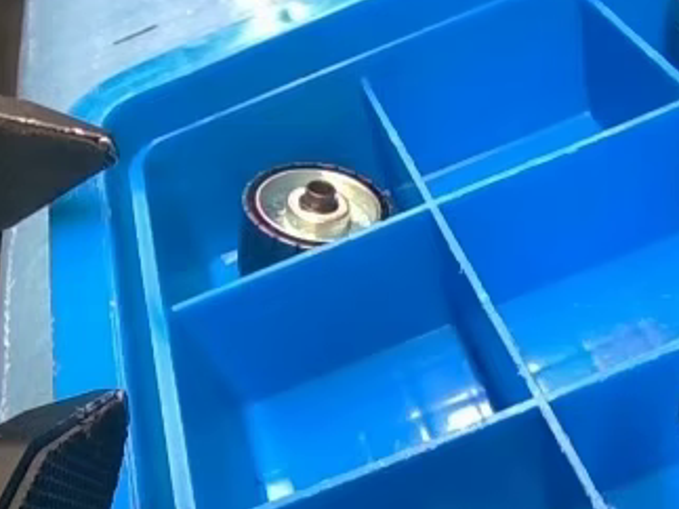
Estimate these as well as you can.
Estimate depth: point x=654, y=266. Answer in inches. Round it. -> 7 inches
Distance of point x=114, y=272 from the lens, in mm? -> 153 millimetres
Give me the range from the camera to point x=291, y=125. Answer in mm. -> 196 millimetres
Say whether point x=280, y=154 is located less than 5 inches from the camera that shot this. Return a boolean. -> False
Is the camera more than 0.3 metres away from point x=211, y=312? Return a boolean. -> False
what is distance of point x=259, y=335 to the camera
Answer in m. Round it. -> 0.17 metres
